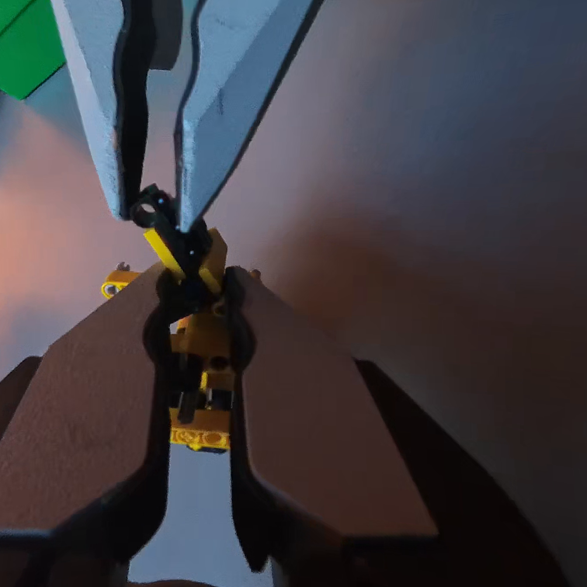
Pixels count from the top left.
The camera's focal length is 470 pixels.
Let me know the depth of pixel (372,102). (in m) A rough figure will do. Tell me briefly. The distance between the lens and pixel (372,102) is 0.21 m.
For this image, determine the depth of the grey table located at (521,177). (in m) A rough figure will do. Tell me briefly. The camera is separated from the grey table located at (521,177) by 0.17 m.
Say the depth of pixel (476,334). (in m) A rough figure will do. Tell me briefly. Relative to the camera, pixel (476,334) sits at a depth of 0.16 m.
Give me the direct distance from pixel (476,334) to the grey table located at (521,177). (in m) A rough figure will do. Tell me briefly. Taking depth into account, pixel (476,334) and the grey table located at (521,177) are 0.05 m apart.
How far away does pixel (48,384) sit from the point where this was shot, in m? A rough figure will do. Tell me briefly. Measured from the camera, pixel (48,384) is 0.08 m away.
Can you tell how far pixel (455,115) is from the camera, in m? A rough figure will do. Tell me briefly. Pixel (455,115) appears at a camera distance of 0.19 m.
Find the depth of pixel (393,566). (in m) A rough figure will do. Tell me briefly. The depth of pixel (393,566) is 0.06 m.
